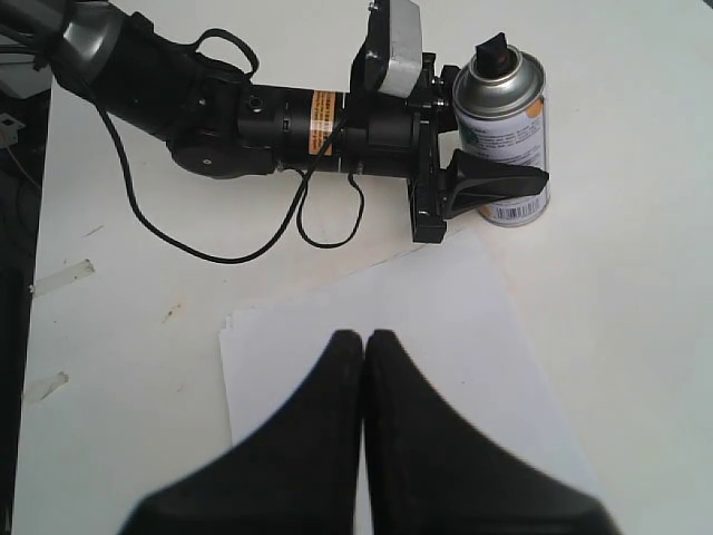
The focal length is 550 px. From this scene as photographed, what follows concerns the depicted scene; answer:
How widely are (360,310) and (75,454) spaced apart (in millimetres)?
252

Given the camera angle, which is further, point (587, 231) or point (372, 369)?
point (587, 231)

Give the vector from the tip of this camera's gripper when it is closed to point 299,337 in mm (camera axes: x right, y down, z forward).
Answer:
(-47, 39, 316)

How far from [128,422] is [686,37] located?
0.58 metres

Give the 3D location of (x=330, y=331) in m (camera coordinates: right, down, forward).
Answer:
(-0.020, 0.068, 0.431)

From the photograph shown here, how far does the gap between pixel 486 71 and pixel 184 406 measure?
331 mm

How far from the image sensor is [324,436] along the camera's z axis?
74 millimetres

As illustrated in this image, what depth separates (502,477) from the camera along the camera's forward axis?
62 millimetres

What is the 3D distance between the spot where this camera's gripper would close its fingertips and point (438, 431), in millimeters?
46

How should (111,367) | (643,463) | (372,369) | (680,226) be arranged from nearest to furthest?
(372,369)
(643,463)
(680,226)
(111,367)

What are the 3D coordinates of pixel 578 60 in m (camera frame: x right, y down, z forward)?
(0.207, -0.172, 0.515)

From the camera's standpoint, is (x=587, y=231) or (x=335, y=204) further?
(x=335, y=204)

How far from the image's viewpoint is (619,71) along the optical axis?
495 millimetres

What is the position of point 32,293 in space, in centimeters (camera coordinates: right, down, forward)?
(-31.6, 4.7, 54.3)

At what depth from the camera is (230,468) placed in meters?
0.06

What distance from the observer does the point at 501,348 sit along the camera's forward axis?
0.39 m

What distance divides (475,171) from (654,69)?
250mm

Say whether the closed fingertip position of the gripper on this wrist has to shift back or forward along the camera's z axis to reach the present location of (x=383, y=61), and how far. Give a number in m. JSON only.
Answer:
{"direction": "forward", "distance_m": 0.190}

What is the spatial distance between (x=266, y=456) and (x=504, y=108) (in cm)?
30.6

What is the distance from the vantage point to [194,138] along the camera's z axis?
0.35 m

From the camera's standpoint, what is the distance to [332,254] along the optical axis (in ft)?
1.55

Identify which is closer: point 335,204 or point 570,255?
point 570,255

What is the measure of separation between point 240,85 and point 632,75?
350mm

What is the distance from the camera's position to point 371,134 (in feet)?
1.16

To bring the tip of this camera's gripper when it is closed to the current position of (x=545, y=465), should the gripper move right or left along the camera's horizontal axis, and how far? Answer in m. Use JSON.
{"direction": "right", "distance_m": 0.116}

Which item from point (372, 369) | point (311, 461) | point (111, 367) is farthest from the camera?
point (111, 367)

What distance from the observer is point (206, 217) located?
53.6 centimetres
